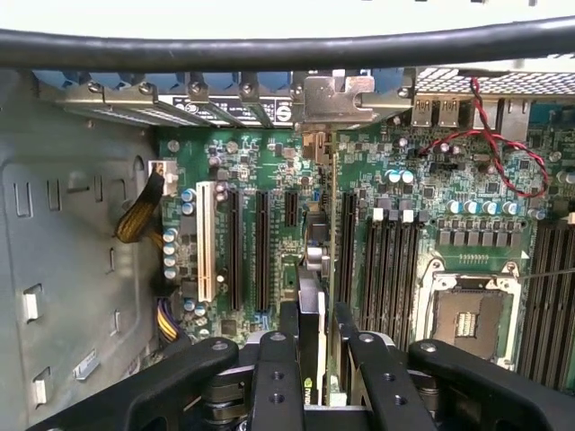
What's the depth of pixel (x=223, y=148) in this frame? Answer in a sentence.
From the lens, pixel (x=223, y=148) is about 25.2 cm away.
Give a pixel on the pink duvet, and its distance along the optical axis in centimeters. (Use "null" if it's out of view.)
null
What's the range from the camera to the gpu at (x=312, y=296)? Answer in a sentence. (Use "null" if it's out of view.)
The estimated depth of the gpu at (x=312, y=296) from the camera is 14.5 cm.
